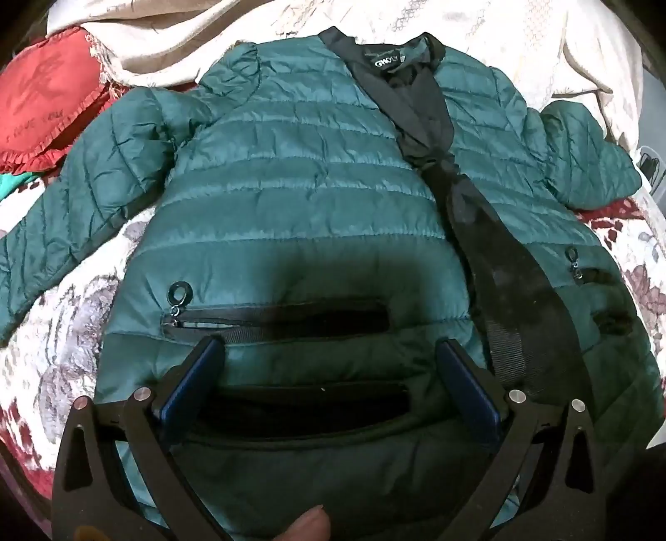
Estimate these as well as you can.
### Point (262, 112): how much farther than point (145, 328)? No need to be exact. Use a full sentence.
The additional distance from the camera to point (262, 112), beyond point (145, 328), is 11 cm.

### depth from camera for point (499, 219)
No need to be exact. Use a full sentence.
The estimated depth of point (499, 219) from the camera is 16 cm.

### Depth estimate for the teal quilted puffer jacket at (300, 175), please. No need to be exact. Use a full sentence.
Along the camera's viewing axis, the teal quilted puffer jacket at (300, 175) is 17 cm out.

### At what distance from the camera does point (243, 158) appear? No need to be exact. Use a full sentence.
The distance between the camera and point (243, 158) comes out to 18 cm.

